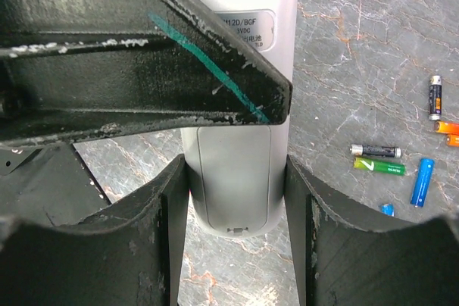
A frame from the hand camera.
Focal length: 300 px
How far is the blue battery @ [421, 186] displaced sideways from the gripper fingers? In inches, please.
right 6.3in
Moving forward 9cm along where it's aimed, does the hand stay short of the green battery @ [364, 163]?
no
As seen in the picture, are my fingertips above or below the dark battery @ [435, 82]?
below
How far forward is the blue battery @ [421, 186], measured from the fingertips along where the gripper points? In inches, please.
1.5in
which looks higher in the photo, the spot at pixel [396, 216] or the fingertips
the fingertips
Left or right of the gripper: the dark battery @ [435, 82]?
right
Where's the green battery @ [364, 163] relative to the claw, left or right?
right
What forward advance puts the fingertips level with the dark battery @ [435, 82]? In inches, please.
4.7in
